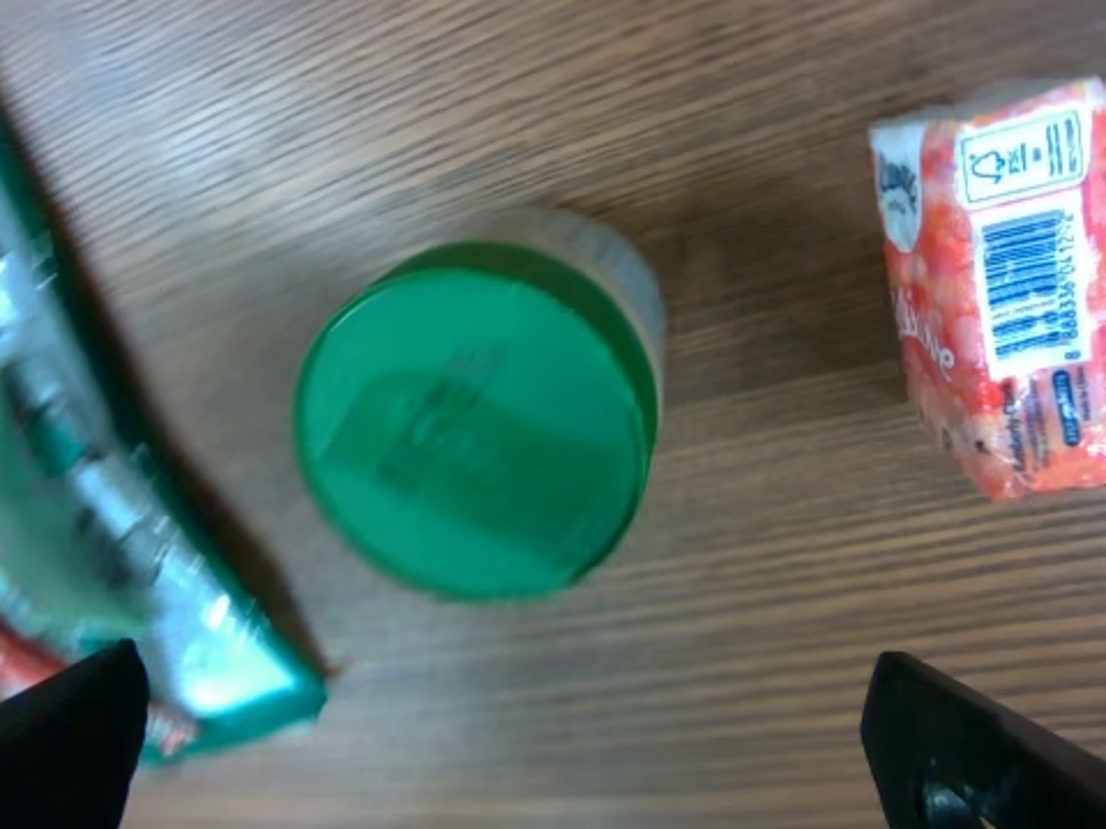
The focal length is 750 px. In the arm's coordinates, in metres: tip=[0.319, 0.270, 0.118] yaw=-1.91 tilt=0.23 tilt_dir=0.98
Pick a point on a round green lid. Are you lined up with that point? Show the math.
Round green lid: at (478, 417)
Going straight down, the gripper lands at: (557, 522)
Offset right in the picture ≈ -0.015 m
Offset up in the picture ≈ 0.019 m
Picture right, in the arm's axes = (cos(yaw), sin(yaw)) = (cos(-1.91), sin(-1.91)) = (-0.333, -0.943)
Picture up, in the arm's axes = (-sin(yaw), cos(yaw)) = (0.943, -0.333)
Move = offset right · picture right + offset up · picture up = -0.015 · (-0.333, -0.943) + 0.019 · (0.943, -0.333) = (0.023, 0.008) m
Goal = tip + move = (0.319, 0.270) + (0.023, 0.008) = (0.342, 0.278) m
Length of the move = √(0.023² + 0.008²) = 0.024 m
Lined up (within 0.02 m)? 0.024 ≥ 0.02, so no
